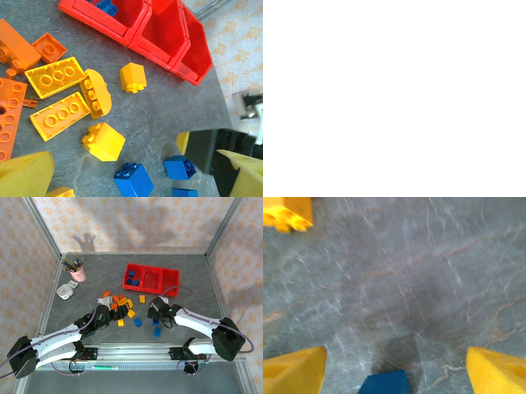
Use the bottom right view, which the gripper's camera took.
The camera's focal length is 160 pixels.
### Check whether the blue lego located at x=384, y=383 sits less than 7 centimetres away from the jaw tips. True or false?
True

